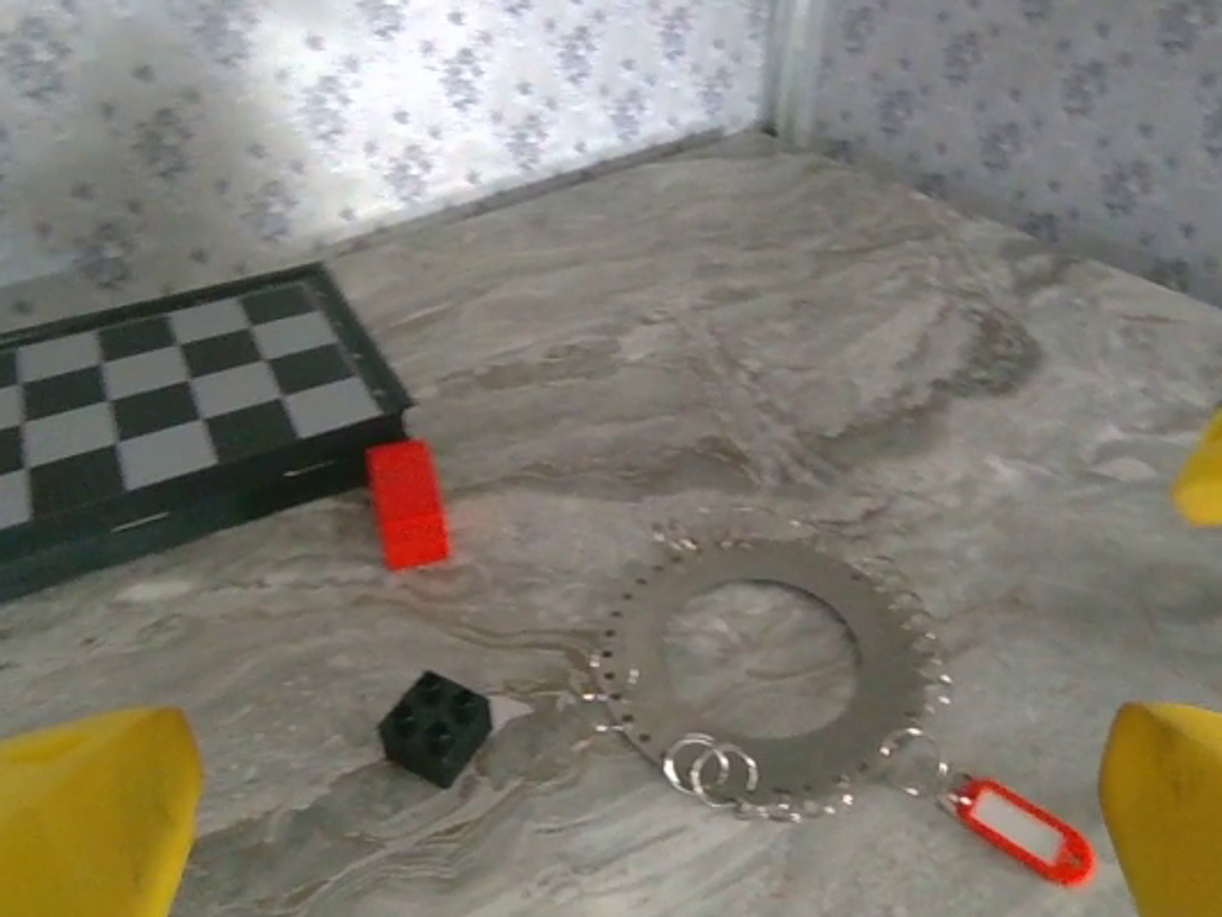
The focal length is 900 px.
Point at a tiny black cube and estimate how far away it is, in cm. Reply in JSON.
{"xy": [435, 729], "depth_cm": 33.6}
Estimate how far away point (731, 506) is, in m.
0.466
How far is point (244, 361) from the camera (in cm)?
49.4
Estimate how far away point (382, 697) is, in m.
0.371
